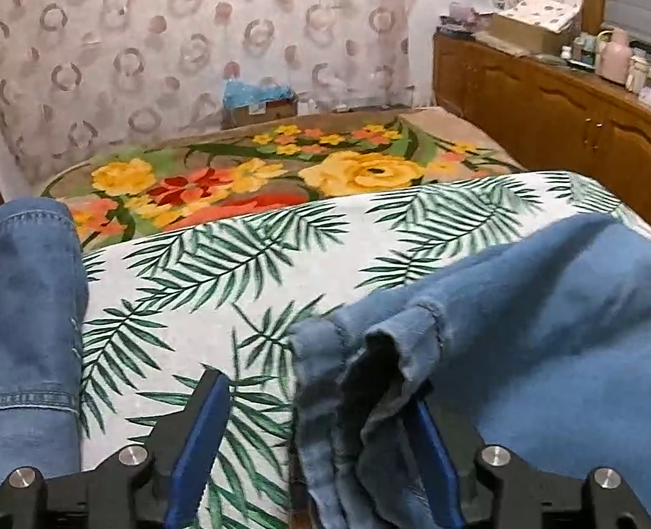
> Where along the depth axis is the point at <237, 197>, counting from the camera?
85.6 cm
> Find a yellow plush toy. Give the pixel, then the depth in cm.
not in this picture
> Which sits closer to the camera, the point at <423, 122> or the point at <407, 237>, in this frame?
the point at <407, 237>
> Locate the patterned curtain with one point.
<196, 13>
> Point to a floral blanket.
<260, 173>
> Locate a wooden cabinet and estimate the distance from the camera (cm).
<581, 122>, 116.8 cm
